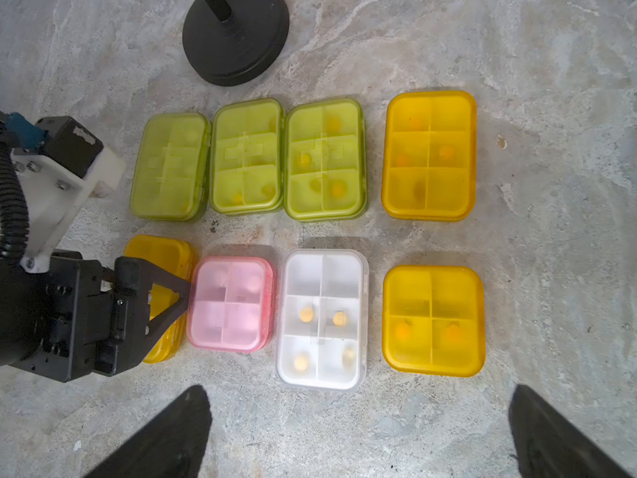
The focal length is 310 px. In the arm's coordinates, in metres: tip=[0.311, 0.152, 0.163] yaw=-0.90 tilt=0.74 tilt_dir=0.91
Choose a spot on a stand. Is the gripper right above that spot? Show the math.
Stand: at (236, 27)
Spot straight below the gripper: (394, 346)
Error right in the image ≈ -0.152 m
Error up in the image ≈ 0.279 m
Image right, in the arm's axes = (cos(yaw), sin(yaw)) = (cos(-0.90), sin(-0.90)) = (0.622, -0.783)
Image up, in the arm's axes = (-sin(yaw), cos(yaw)) = (0.783, 0.622)
Move = error right * image right + error up * image up = -0.152 * (0.622, -0.783) + 0.279 * (0.783, 0.622) = (0.124, 0.293) m
New position = tip + move = (0.311, 0.152) + (0.124, 0.293) = (0.435, 0.445) m
Distance to move = sqrt(0.124^2 + 0.293^2) = 0.318 m
Lined up (within 0.02 m)? 0.318 >= 0.02, so no
